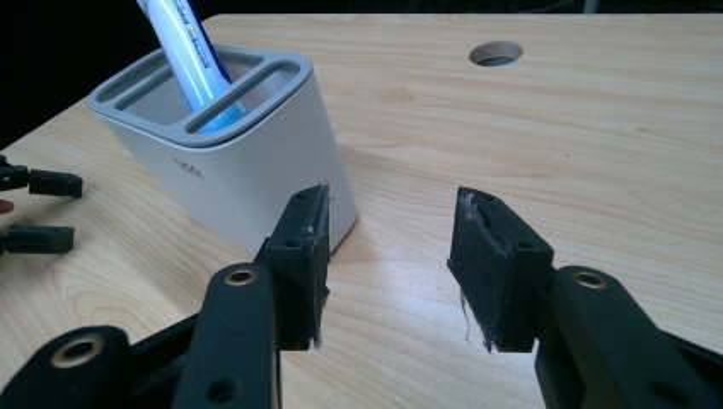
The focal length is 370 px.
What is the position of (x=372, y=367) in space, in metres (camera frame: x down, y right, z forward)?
(0.083, 0.007, 0.189)

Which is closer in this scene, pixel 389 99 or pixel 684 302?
pixel 684 302

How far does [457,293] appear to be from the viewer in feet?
0.670

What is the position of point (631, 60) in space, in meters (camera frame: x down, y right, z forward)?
(-0.121, 0.226, 0.305)

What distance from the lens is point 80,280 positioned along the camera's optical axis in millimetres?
287

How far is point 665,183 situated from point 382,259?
0.176 m

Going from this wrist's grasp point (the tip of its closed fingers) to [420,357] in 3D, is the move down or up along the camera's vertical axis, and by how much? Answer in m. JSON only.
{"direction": "down", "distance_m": 0.069}

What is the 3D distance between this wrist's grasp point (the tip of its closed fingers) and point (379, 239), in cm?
13.1

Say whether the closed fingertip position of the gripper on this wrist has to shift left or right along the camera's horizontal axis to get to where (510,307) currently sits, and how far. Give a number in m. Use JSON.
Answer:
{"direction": "right", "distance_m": 0.023}

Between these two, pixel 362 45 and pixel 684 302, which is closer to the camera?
pixel 684 302

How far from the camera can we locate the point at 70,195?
1.178 ft

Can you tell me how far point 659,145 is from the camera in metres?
0.240

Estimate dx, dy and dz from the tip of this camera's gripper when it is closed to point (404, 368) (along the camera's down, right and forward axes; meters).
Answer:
(0.074, 0.014, 0.073)

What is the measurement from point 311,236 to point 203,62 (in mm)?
155

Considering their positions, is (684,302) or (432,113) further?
(432,113)

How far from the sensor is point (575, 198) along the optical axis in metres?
0.228

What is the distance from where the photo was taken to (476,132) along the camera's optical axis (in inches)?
11.41

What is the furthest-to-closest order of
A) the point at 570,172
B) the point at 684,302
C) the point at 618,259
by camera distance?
the point at 570,172 → the point at 618,259 → the point at 684,302

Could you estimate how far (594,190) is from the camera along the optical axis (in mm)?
229

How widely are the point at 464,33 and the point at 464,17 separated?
0.129 feet

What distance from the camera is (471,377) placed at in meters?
0.175

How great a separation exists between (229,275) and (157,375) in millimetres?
20

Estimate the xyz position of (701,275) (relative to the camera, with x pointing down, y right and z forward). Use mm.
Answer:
(34, 168, 181)

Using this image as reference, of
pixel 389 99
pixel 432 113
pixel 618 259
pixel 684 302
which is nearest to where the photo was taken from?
pixel 684 302

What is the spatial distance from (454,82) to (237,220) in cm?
24.2

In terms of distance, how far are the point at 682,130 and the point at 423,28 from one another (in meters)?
0.287

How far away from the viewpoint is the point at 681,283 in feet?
0.593
